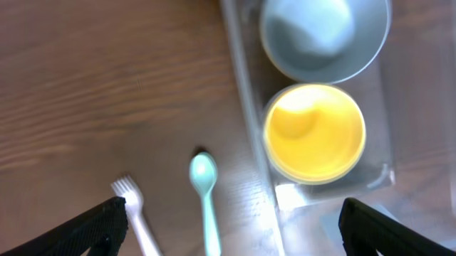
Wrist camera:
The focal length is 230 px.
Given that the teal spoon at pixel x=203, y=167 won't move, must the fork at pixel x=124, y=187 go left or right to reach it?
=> right
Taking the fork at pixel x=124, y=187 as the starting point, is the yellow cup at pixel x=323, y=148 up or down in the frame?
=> up
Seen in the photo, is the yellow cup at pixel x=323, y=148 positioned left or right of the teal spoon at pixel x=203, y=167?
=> right
